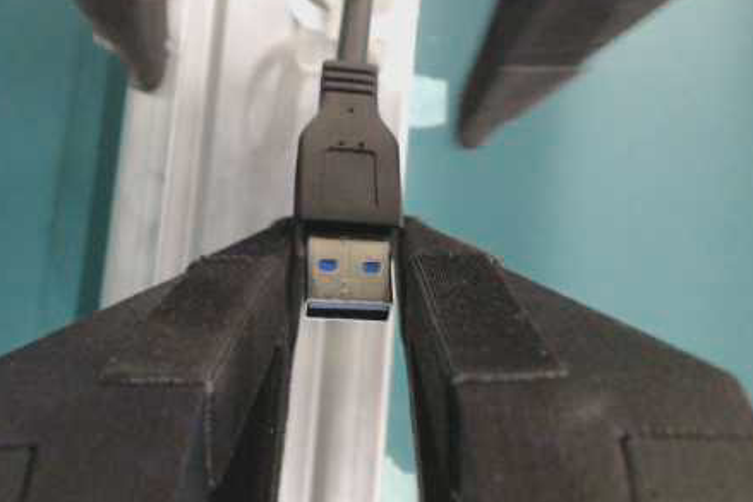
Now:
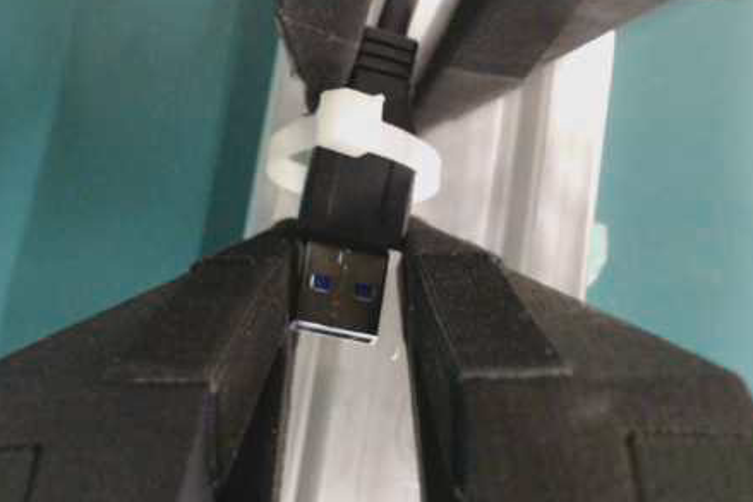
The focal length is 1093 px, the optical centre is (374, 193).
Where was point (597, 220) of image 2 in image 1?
[405, 475]
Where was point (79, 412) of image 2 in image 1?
on the gripper
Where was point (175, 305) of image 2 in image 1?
on the gripper
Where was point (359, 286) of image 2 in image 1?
moved
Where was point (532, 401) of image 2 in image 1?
on the gripper
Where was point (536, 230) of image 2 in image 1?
out of view
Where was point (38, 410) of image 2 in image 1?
on the gripper
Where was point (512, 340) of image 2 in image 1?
on the gripper
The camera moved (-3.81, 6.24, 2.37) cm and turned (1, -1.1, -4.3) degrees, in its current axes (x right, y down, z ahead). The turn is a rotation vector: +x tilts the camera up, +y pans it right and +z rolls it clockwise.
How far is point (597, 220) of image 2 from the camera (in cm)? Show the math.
Match in image 1: (405, 475)
Lens distortion: small
With the camera's turn undone = (405, 475) rotated by (-1, 1.1, 4.3) degrees = (404, 498)
Shift in y = 498 - 220 = 278 px
Pixels from centre = 498 - 193 = 305 px
Depth = (focal length * move down - pixels from centre * move ahead) / shift = (1093 * 6.24 - 305 * 2.37) / 278 = (6820.32 - 722.85) / 278 = 6097.47 / 278 = 21.9 cm
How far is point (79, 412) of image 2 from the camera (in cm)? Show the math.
Match in image 1: it moves with the camera, so can't triangulate
Depth by eye ≈ 8.4 cm
